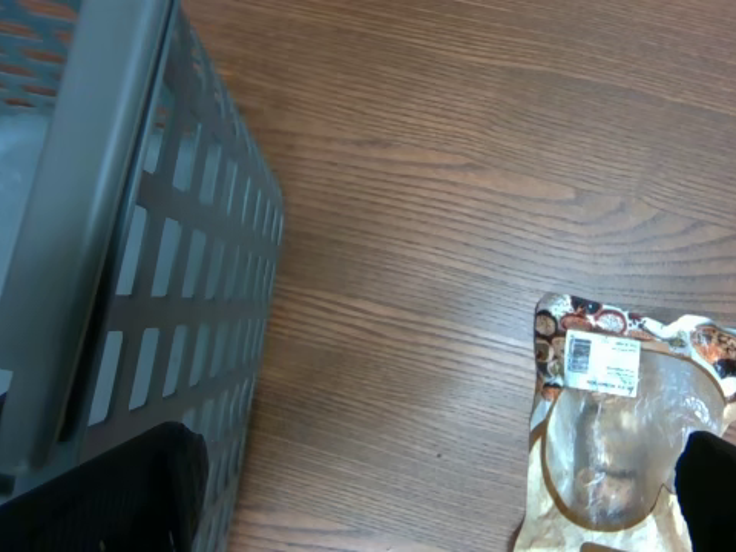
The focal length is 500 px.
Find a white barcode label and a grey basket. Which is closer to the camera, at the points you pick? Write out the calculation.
White barcode label: at (600, 354), depth ≈ 33.9 cm
Grey basket: at (114, 197), depth ≈ 10.6 cm
Comparison: 10.6 < 33.9
Closer: grey basket
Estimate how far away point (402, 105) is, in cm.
38.6
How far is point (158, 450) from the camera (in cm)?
8.4
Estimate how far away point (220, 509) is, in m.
0.29
